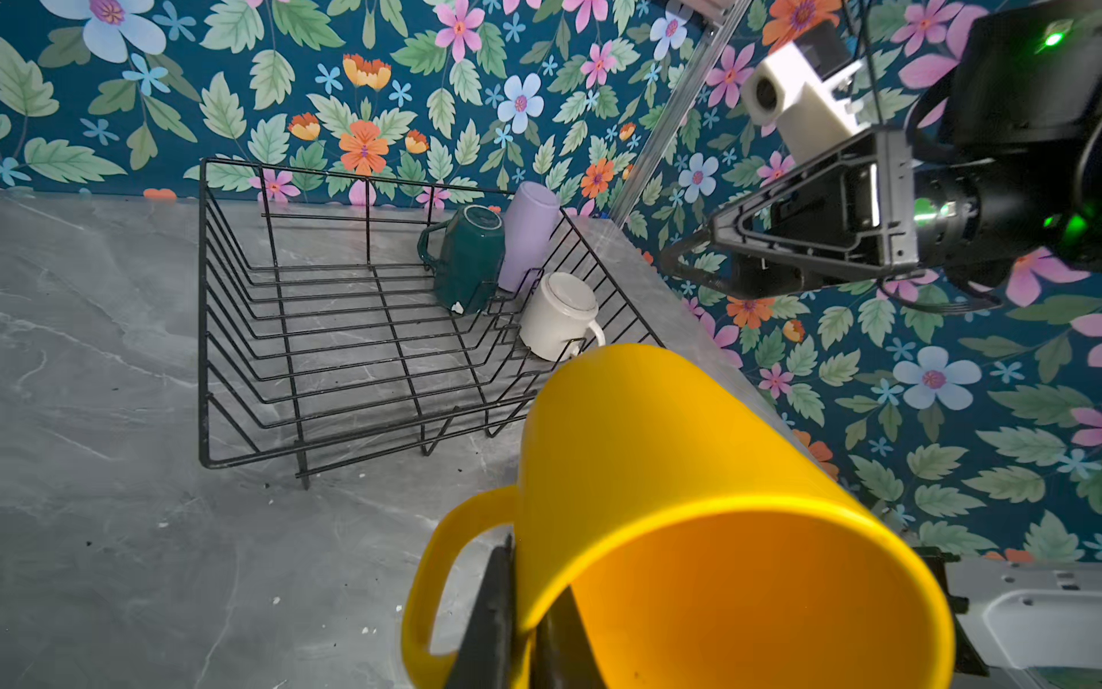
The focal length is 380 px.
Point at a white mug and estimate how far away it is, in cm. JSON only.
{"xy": [560, 312], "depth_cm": 46.1}
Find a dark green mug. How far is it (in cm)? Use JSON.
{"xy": [472, 252], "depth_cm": 45.3}
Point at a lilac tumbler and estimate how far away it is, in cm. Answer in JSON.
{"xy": [534, 216], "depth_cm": 50.8}
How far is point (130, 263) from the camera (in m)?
0.42
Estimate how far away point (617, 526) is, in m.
0.06
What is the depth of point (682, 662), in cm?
11.1
